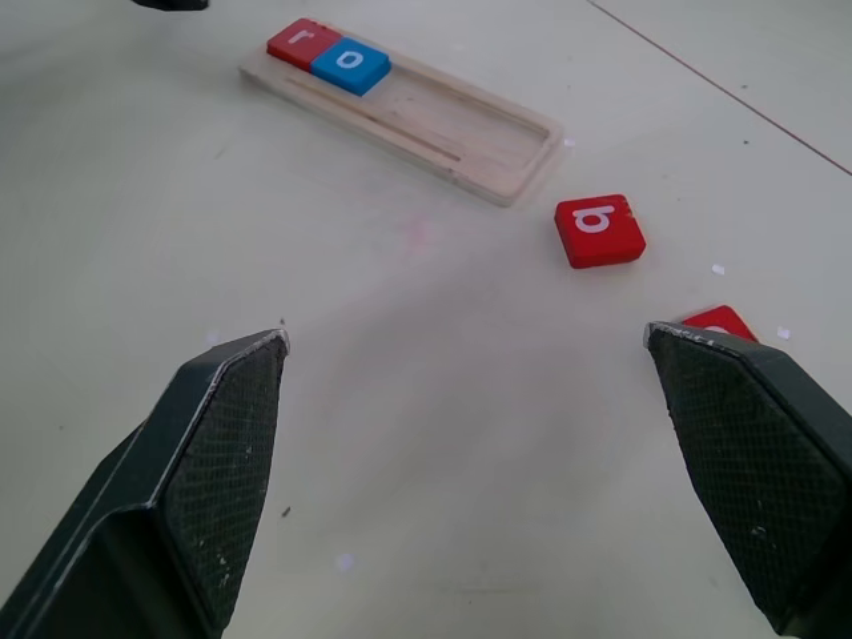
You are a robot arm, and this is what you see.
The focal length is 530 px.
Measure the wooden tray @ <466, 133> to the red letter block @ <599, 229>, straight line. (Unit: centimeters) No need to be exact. 9 cm
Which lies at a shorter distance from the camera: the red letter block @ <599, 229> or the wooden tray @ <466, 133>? the red letter block
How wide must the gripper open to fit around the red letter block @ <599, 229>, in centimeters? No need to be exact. 3 cm
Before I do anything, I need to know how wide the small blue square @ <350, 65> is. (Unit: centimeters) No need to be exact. 3 cm
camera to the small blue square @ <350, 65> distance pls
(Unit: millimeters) 277 mm
